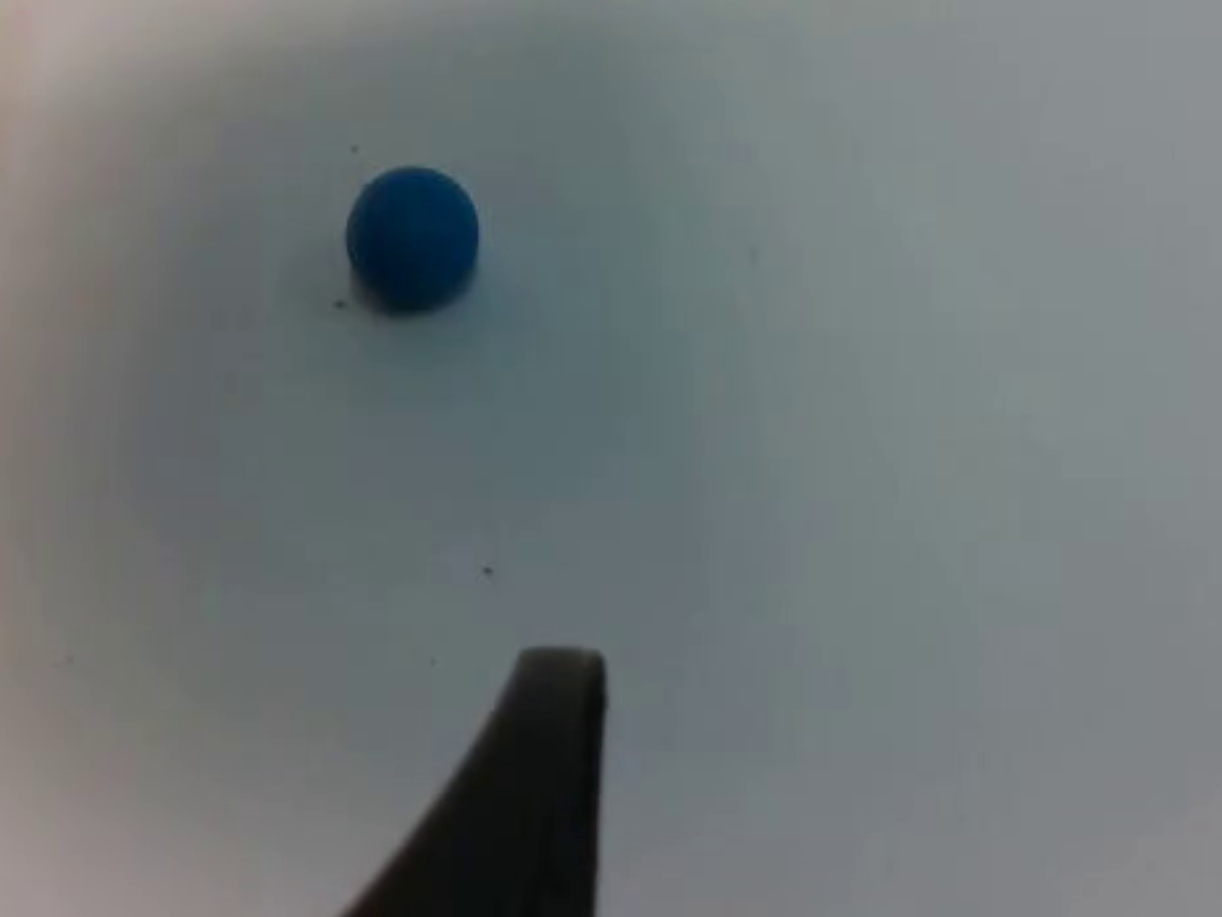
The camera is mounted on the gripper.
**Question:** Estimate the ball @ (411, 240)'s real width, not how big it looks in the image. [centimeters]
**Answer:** 4.0 cm

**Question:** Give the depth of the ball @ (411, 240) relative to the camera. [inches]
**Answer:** Roughly 18.5 in from the viewpoint.

